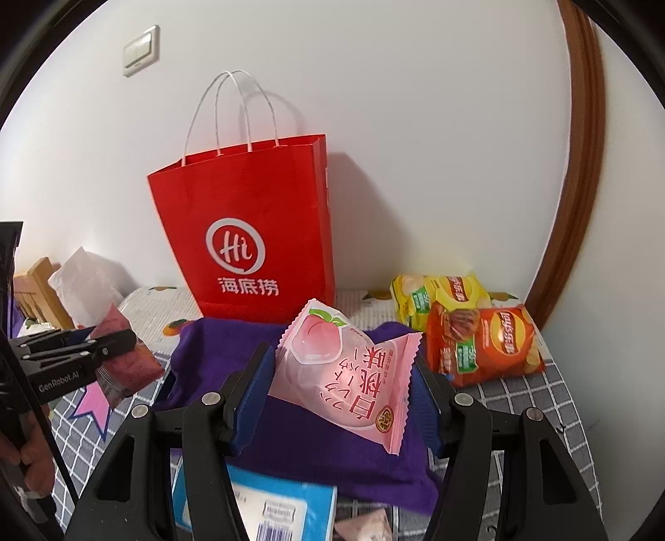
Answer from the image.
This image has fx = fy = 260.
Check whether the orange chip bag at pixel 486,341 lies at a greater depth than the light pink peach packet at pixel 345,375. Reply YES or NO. YES
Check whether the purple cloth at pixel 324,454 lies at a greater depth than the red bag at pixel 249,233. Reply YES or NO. NO
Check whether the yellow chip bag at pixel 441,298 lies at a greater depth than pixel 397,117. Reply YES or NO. YES
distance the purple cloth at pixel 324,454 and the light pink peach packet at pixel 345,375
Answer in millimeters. 208 mm
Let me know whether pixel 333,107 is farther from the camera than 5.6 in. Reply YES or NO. YES
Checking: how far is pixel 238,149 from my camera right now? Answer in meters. 0.33 m
